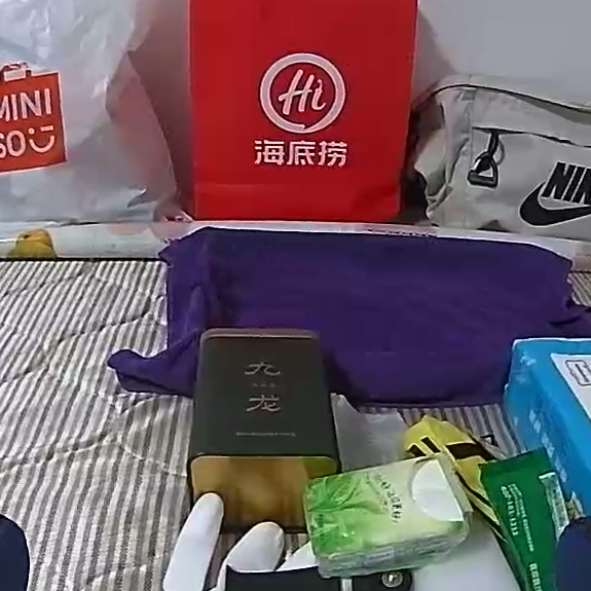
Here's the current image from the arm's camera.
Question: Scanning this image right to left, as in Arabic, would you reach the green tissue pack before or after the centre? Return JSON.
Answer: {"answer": "before"}

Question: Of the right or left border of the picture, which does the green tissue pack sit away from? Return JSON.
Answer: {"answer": "left"}

